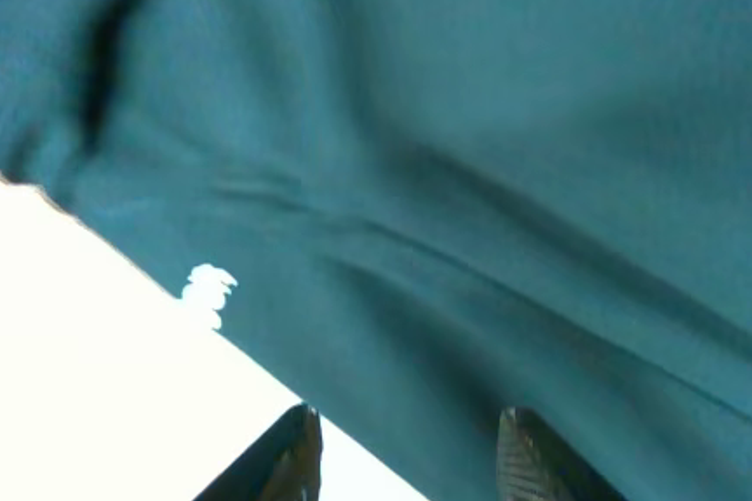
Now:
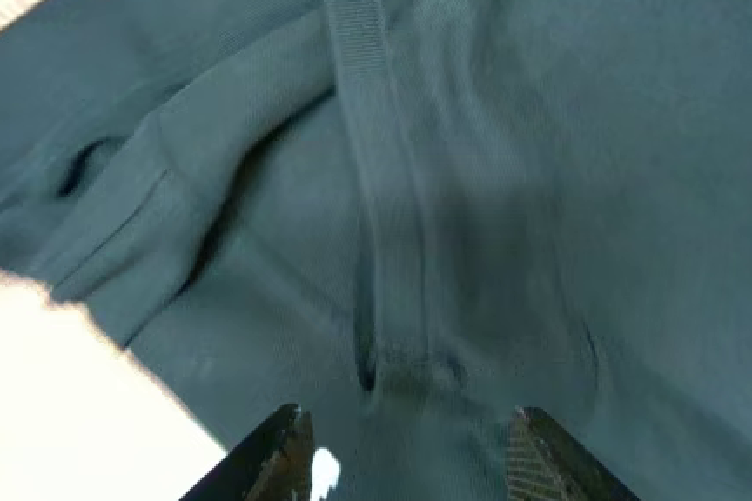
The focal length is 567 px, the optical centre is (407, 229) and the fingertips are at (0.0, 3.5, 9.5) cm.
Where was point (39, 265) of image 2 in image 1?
out of view
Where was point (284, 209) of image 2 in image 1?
[154, 84]
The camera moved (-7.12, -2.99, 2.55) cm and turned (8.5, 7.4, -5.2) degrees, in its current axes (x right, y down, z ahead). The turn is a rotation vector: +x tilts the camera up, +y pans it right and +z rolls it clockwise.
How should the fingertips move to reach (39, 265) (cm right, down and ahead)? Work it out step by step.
Same point in image 1: out of view, so can't triangulate
Depth by eye ≈ 17.3 cm
Right of the camera ≈ -11.4 cm
Down from the camera ≈ 1.1 cm
From the fingertips = (right, down, depth) − fingertips = (-11.4, 1.1, 17.3) − (0.0, 3.5, 9.5) = (-11.4, -2.4, 7.8) cm
Between the fingers? no
